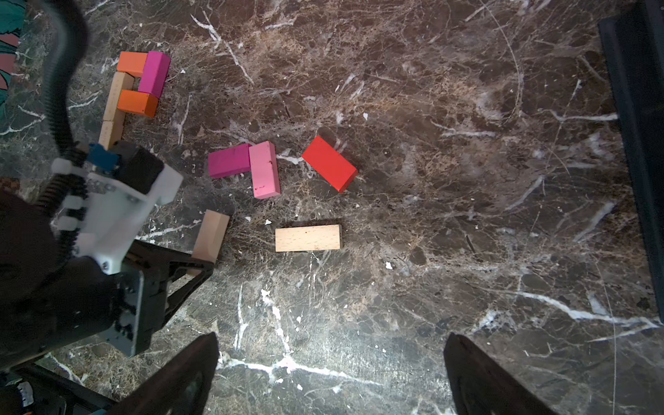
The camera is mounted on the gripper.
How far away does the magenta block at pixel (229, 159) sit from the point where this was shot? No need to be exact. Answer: 293mm
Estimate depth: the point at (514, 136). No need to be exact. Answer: 225mm
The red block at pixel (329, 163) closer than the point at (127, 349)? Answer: No
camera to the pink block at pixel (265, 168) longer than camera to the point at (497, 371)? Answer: Yes
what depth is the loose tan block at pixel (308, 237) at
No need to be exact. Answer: 255mm
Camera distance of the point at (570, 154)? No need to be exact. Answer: 211mm
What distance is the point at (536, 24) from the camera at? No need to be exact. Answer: 229mm
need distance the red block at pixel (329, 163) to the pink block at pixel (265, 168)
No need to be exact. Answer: 79mm
